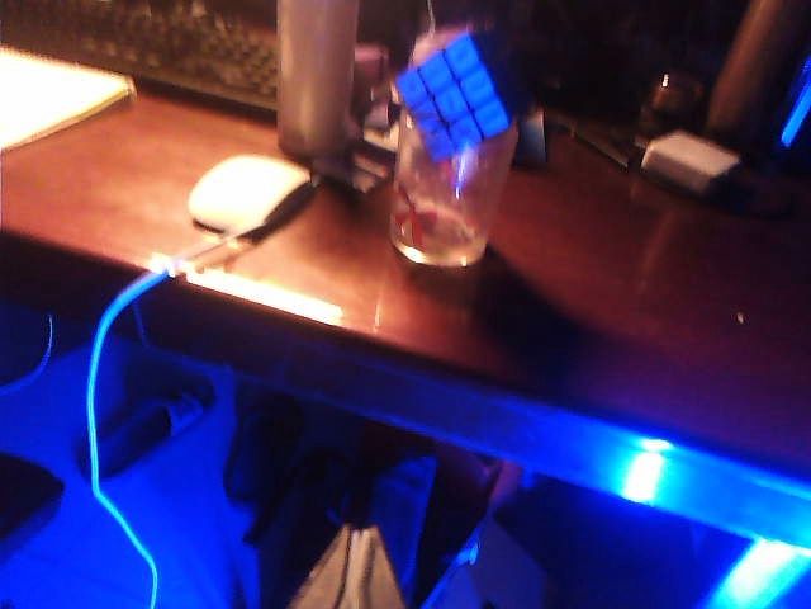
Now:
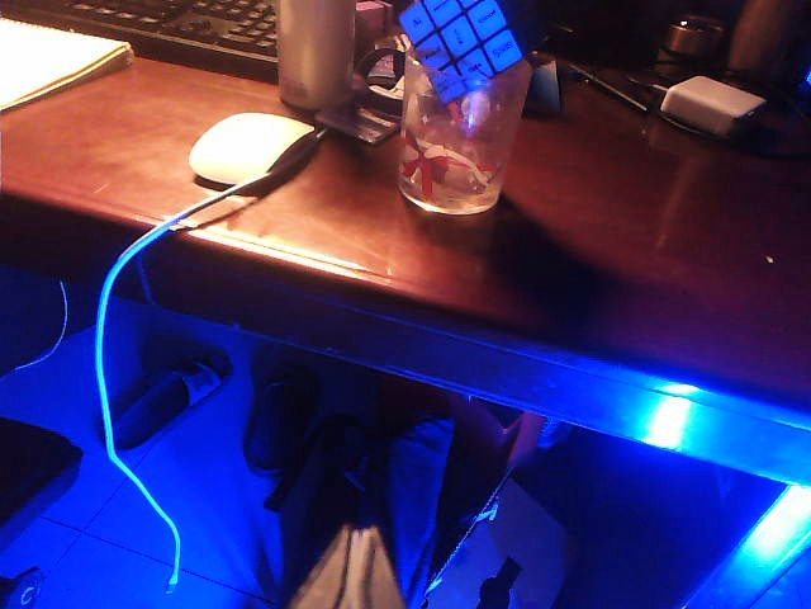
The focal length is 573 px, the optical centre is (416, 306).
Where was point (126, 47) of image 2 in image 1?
[129, 90]
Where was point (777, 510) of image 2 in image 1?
[745, 563]
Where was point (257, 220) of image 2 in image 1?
[253, 265]
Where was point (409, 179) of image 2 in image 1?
[400, 230]
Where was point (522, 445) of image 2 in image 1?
[503, 487]
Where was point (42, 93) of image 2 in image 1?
[47, 133]
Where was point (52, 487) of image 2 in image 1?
[33, 521]
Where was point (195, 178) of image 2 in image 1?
[194, 222]
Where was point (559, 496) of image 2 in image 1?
[540, 538]
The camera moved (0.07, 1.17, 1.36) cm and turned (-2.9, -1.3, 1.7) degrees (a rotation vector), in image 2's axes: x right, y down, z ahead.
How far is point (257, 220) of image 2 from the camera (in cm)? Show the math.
Match in image 1: (253, 265)
Lens distortion: small
Without the rotation = (253, 265) rotated by (2.9, 1.3, -1.7) degrees = (265, 241)
Shift in y = 241 - 220 = 21 px
Pixels from centre = 241 - 306 = -65 px
Depth = (focal length * move down - pixels from centre * move ahead) / shift = (573 * 1.17 - (-65) * 1.36) / 21 = (670.41 - (-88.4)) / 21 = 758.81 / 21 = 36.1 cm
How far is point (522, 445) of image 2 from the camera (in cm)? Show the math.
Match in image 1: (503, 487)
Lens distortion: small
Without the rotation = (503, 487) rotated by (2.9, 1.3, -1.7) degrees = (520, 453)
Shift in y = 453 - 445 = 8 px, too small to triangulate
Estimated depth ~ 87.3 cm
